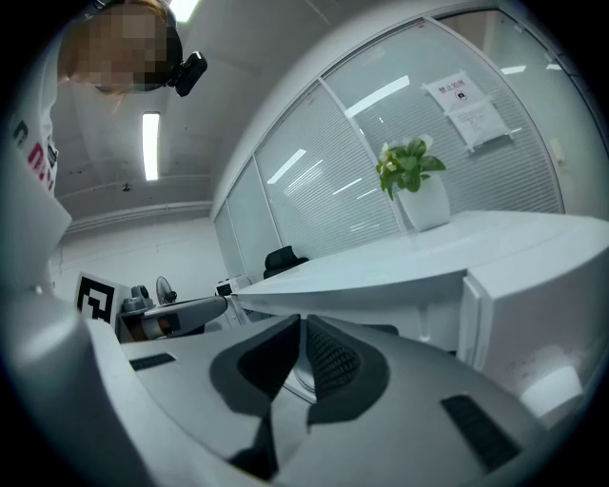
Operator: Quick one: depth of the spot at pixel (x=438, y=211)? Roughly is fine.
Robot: 150 millimetres
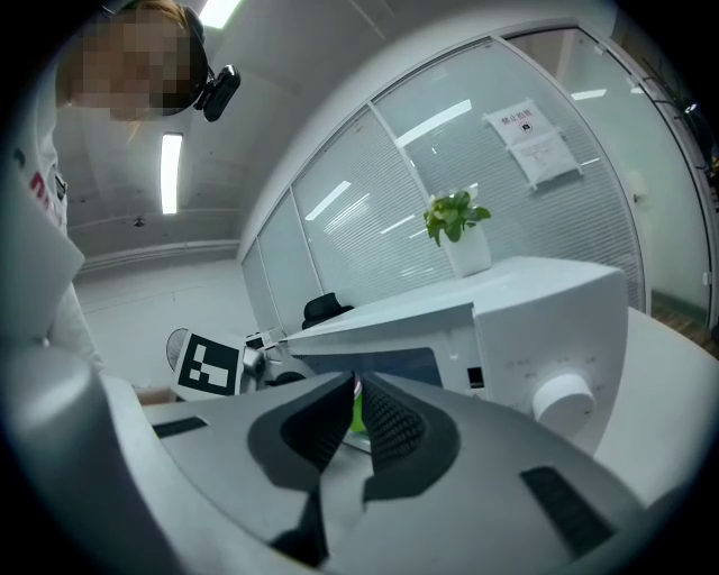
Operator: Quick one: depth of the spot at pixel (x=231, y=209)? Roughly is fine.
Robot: 2411 millimetres
